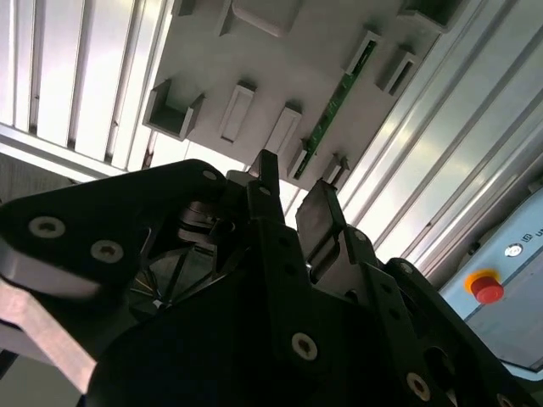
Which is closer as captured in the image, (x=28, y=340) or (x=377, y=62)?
(x=28, y=340)

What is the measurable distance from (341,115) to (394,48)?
0.070 metres

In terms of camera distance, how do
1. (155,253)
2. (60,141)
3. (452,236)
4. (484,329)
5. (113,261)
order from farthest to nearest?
(484,329), (452,236), (60,141), (155,253), (113,261)

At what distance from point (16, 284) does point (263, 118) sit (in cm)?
27.4

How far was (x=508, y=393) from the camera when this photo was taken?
0.082 m

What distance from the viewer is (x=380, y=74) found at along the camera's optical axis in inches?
11.55

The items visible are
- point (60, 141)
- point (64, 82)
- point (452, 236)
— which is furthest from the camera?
point (452, 236)

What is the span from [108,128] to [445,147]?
34.0cm

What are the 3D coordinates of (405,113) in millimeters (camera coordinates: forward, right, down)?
(318, 128, -83)

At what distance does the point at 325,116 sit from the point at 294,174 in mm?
60

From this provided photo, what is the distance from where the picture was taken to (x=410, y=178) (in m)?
0.353

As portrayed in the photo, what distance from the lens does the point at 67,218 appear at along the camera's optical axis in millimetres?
73

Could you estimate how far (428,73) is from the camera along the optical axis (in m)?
0.298

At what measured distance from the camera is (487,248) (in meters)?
0.351

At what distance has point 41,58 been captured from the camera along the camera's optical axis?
310 mm

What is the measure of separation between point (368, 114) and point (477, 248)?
0.196 metres

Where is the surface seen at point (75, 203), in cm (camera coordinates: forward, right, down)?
(7.7, -4.5, 0.0)

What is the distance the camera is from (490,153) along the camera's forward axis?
0.333 metres

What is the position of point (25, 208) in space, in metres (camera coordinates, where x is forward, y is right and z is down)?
(0.070, -0.051, 0.002)

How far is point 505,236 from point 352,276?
12.50 inches

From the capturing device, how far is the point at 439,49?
287 millimetres

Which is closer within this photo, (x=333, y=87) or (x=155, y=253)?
(x=155, y=253)

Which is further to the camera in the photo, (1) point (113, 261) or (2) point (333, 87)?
(2) point (333, 87)
